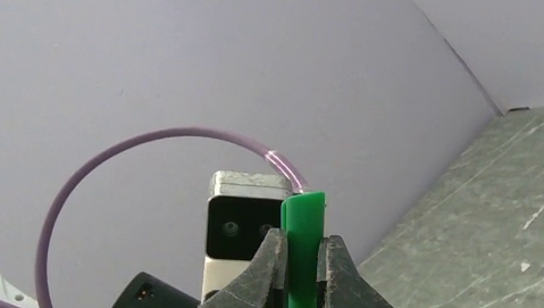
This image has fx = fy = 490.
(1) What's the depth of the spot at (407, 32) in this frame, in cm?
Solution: 84.6 cm
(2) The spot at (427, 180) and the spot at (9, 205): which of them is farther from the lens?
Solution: the spot at (427, 180)
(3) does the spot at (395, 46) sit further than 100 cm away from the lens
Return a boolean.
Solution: false
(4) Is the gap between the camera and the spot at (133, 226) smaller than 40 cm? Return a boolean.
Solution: false
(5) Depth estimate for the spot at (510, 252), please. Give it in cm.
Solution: 53.7 cm
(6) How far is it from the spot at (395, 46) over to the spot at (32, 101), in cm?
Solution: 56.8 cm
